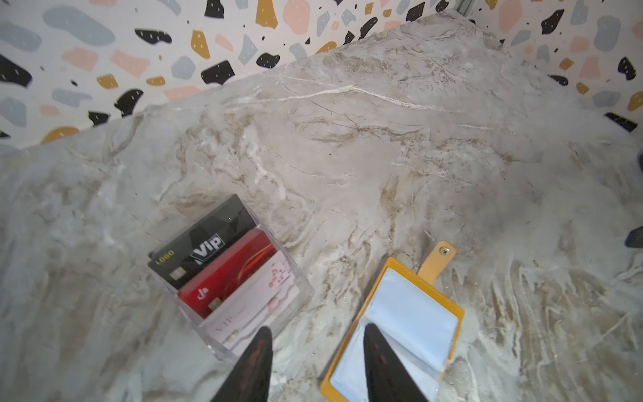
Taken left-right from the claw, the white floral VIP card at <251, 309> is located 6 centimeters to the left.
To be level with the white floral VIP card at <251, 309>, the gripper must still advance 10 centimeters.
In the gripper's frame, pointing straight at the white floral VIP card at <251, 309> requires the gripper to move down.
